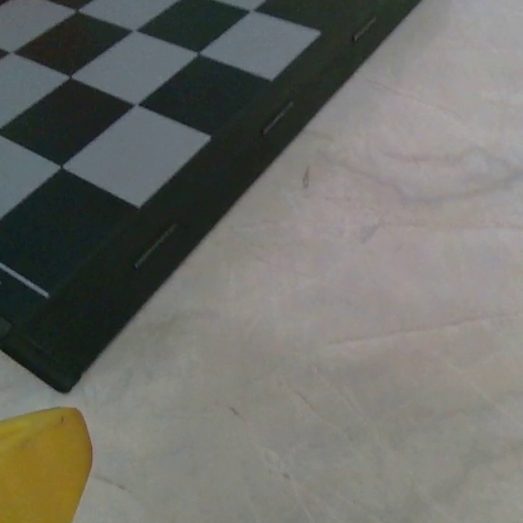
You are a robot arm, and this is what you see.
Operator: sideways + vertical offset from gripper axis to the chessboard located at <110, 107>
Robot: 0.092 m to the left, 0.034 m up.
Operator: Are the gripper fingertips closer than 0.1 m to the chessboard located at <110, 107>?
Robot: No.
